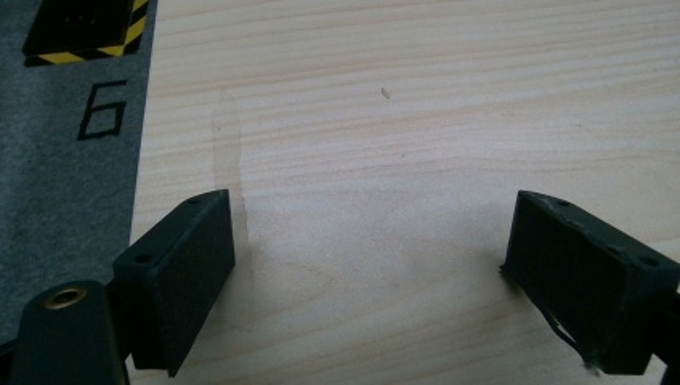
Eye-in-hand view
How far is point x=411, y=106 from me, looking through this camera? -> Looks like 13.2 centimeters.
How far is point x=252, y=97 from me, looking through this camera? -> Looks like 13.6 centimeters.
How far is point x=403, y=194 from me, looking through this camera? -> Looks like 11.4 centimeters.
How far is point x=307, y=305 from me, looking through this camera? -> Looks like 9.9 centimeters.
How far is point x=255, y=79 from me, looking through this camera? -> Looks like 14.1 centimeters.
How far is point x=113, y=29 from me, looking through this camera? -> Looks like 114.7 centimeters.
